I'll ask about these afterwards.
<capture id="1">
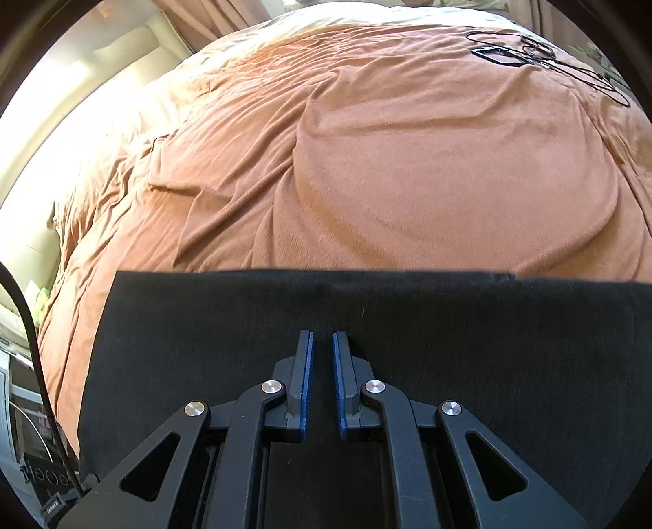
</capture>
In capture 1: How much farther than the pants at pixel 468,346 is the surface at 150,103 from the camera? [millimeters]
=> 360 mm.
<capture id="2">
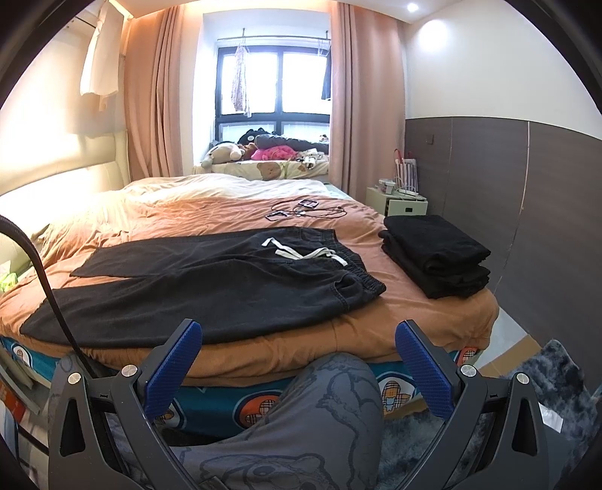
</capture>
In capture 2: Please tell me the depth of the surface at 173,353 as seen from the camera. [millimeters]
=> 81 mm.
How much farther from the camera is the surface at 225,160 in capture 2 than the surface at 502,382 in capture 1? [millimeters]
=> 1642 mm.
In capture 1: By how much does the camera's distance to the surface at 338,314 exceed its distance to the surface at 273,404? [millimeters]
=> 57 mm.
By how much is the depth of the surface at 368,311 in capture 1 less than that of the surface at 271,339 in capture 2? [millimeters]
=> 191 mm.
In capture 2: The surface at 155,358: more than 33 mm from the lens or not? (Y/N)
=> Y.
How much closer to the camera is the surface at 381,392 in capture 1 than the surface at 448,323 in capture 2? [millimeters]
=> 284 mm.
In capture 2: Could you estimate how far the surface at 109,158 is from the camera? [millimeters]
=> 1237 mm.
